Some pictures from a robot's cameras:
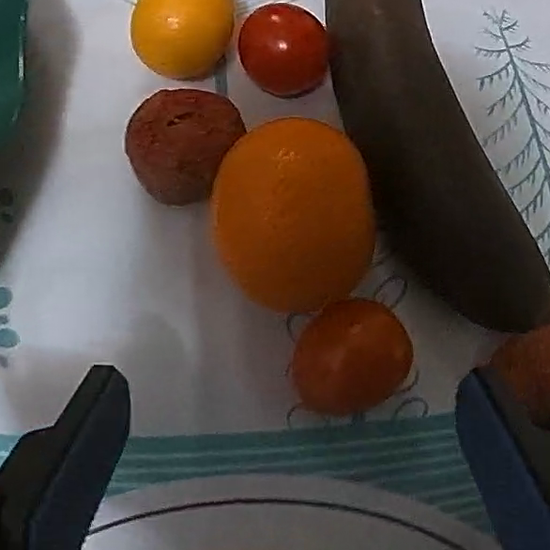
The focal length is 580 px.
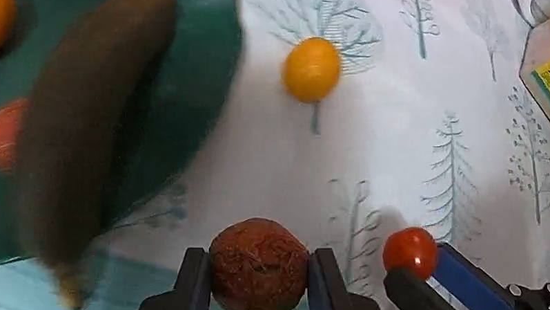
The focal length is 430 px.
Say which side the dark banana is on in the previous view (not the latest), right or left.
right
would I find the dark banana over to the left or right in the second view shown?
left
